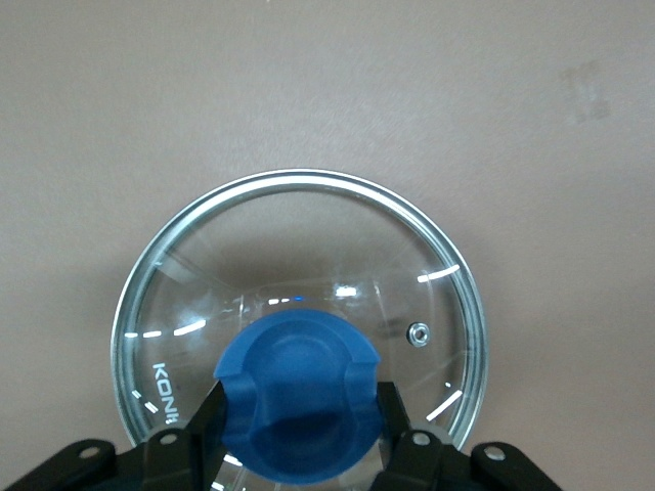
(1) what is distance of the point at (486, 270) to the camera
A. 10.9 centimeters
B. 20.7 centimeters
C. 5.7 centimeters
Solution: B
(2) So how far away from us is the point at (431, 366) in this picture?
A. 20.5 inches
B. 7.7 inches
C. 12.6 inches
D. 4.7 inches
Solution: B
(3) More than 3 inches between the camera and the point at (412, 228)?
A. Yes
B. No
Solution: A
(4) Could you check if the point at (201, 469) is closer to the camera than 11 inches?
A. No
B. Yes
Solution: B
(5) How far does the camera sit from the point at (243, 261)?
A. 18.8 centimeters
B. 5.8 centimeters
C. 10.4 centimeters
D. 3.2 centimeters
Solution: A
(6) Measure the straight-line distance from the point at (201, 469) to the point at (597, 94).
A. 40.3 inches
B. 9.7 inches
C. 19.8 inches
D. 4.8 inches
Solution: B
